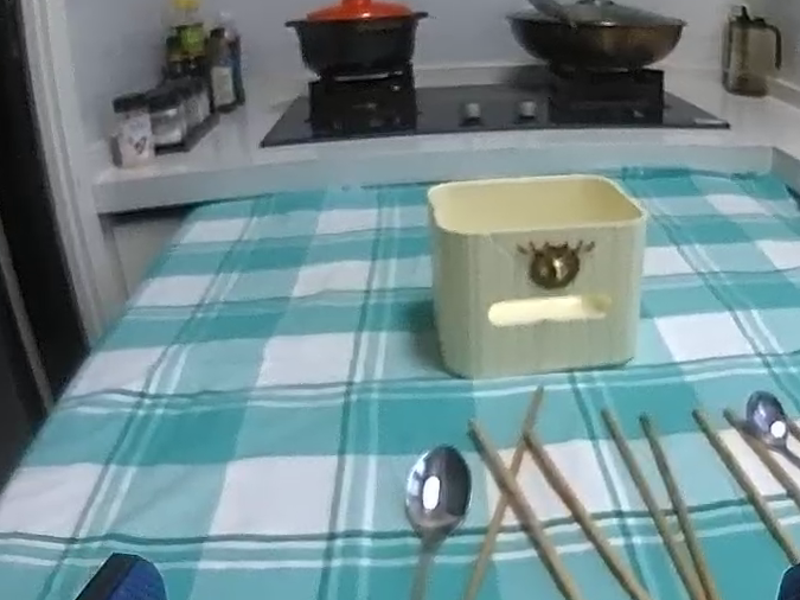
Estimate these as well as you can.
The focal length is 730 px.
> Is the claim 'the yellow box at [535, 262] is not on the right side of the photo' correct? Format: JSON
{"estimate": "no"}
> Suppose the robot wants the yellow box at [535, 262] to leave its view as fast as possible. Should it rotate the camera left or right? Format: JSON
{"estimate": "left"}
